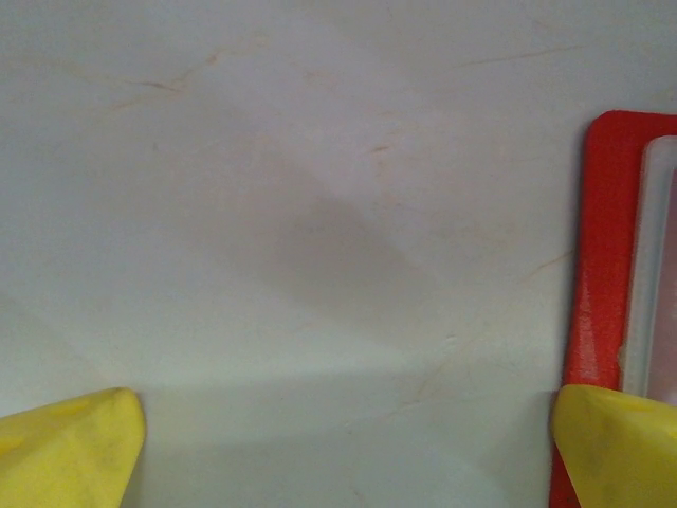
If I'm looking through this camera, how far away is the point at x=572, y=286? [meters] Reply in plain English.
0.094 m or so.
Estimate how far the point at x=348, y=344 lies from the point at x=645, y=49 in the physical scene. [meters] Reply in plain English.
Estimated: 0.094 m.
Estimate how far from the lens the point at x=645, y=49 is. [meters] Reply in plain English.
Roughly 0.092 m.
